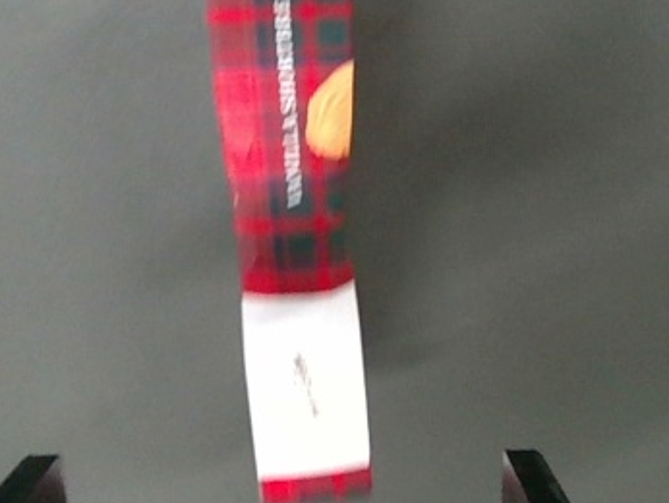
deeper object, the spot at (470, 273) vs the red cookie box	the spot at (470, 273)
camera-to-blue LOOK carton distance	not in the image
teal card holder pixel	can't see any teal card holder
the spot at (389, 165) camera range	331 mm
